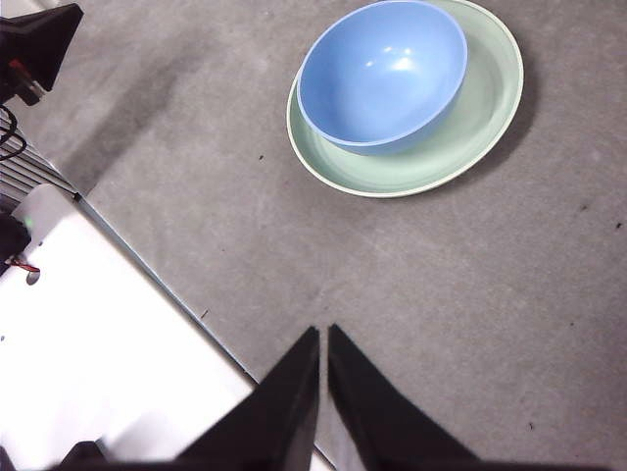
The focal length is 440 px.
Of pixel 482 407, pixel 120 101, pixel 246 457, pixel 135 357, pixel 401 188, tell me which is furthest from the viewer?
pixel 120 101

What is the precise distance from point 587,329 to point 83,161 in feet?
1.730

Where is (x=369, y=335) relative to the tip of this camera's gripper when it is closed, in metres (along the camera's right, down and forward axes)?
(0.036, 0.047, 0.214)

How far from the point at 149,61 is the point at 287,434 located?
1.863ft

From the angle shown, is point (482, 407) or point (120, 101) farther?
point (120, 101)

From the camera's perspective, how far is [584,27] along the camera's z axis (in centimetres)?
36.5

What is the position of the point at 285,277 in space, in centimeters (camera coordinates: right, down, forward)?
(-3.1, 3.7, 37.9)

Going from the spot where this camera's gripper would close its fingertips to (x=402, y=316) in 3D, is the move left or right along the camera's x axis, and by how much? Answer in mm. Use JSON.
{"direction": "right", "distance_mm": 60}

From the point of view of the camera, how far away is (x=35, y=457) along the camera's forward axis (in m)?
0.397

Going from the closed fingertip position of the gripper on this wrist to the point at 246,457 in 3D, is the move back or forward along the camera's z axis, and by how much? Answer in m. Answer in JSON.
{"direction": "back", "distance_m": 0.056}

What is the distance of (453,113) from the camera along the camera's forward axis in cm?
37.3

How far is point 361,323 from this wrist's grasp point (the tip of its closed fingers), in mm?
224

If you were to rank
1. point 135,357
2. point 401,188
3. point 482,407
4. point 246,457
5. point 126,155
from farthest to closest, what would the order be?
1. point 126,155
2. point 135,357
3. point 401,188
4. point 482,407
5. point 246,457

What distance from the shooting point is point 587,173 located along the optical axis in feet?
1.062

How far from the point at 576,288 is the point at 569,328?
0.089 feet

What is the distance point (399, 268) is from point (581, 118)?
18.0 cm

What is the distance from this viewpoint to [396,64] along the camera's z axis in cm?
39.4

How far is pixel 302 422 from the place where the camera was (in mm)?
88

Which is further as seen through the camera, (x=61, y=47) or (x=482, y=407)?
(x=61, y=47)

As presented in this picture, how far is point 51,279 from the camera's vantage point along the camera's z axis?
18.42 inches

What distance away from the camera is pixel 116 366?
40.2cm

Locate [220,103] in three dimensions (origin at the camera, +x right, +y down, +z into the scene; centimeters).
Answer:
(-10.8, -14.1, 47.8)

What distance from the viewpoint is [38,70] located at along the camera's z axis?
39.4 centimetres

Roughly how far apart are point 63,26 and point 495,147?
389 mm

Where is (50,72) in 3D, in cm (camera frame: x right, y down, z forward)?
(-24.6, -14.7, 40.2)

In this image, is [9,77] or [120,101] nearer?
[9,77]

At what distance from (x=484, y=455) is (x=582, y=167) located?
0.703 feet
